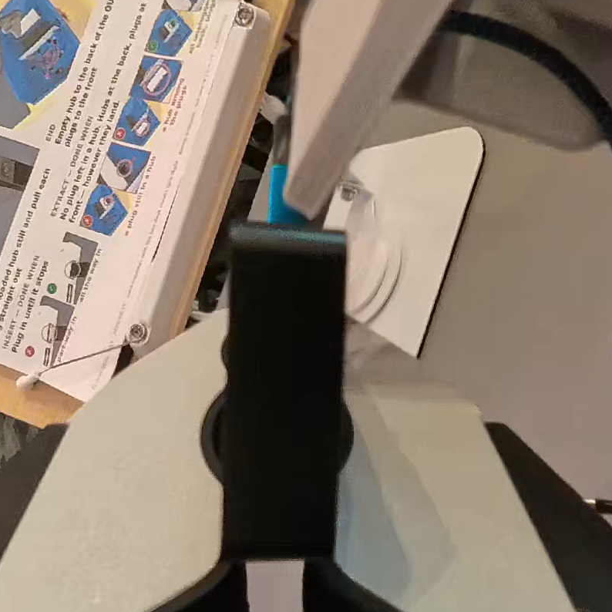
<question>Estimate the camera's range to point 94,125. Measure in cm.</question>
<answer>39.5</answer>
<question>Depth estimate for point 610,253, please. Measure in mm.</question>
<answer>332</answer>
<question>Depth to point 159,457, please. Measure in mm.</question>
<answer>85</answer>
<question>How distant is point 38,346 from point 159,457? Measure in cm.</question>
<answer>32.4</answer>
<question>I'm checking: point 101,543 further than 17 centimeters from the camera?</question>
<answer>no</answer>
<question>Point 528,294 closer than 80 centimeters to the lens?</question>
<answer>yes</answer>
